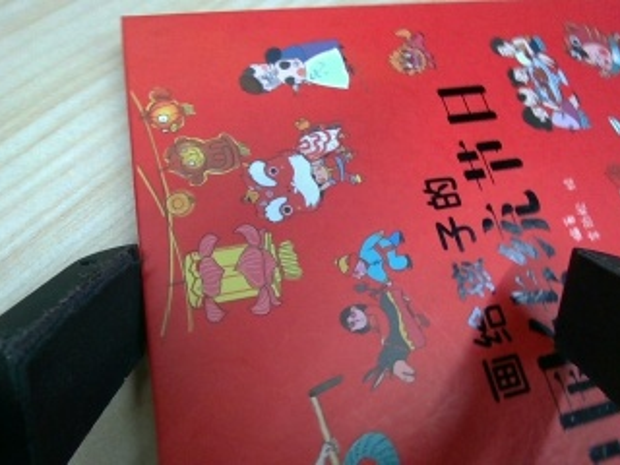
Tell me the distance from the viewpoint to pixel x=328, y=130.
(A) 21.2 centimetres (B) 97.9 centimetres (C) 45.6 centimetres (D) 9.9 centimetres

D

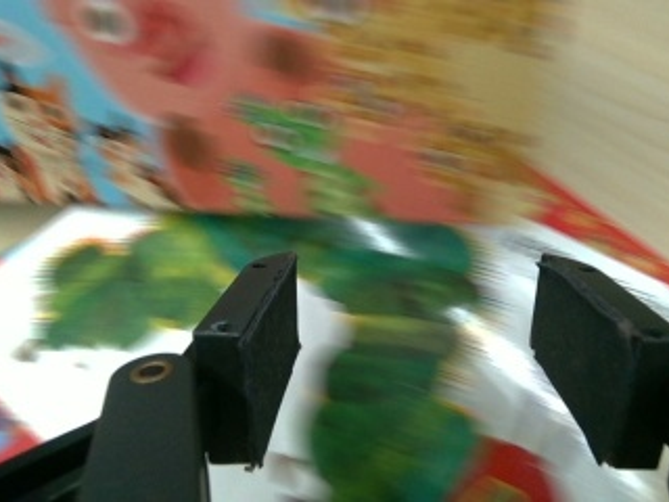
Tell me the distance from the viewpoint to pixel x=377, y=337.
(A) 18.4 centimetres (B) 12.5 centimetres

B

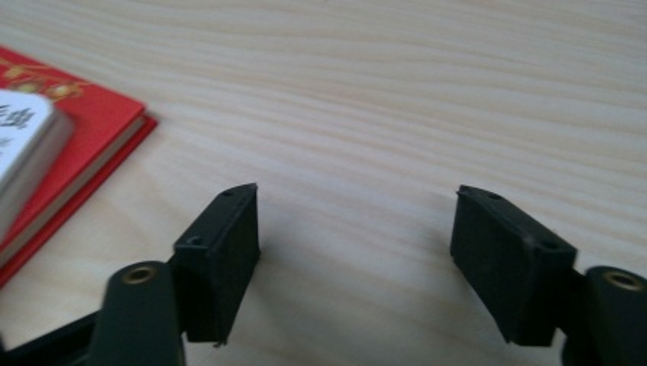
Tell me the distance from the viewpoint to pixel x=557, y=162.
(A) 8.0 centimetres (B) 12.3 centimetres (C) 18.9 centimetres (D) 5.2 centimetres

B

